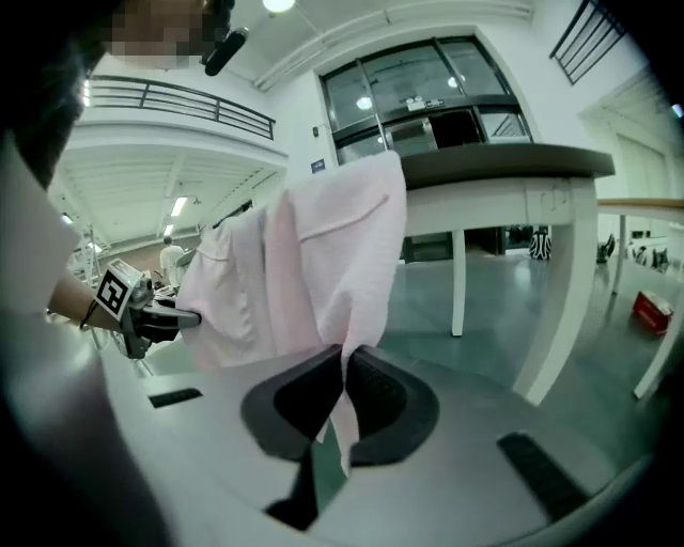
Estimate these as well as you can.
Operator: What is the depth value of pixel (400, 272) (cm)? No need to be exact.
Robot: 236 cm.
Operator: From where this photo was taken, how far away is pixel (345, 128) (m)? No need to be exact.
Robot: 2.47 m.
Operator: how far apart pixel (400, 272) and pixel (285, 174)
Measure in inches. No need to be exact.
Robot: 118 in.
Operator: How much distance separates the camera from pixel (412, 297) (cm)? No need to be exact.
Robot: 154 cm.
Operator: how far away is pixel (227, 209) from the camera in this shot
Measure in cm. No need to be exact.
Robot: 451 cm.
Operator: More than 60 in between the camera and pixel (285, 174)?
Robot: Yep.
